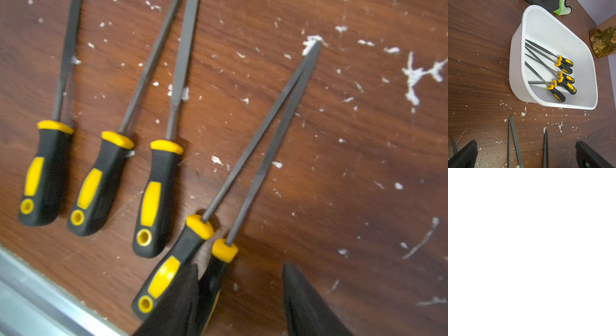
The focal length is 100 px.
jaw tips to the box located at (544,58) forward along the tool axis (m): 0.202
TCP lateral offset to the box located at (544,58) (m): 0.051 to the right
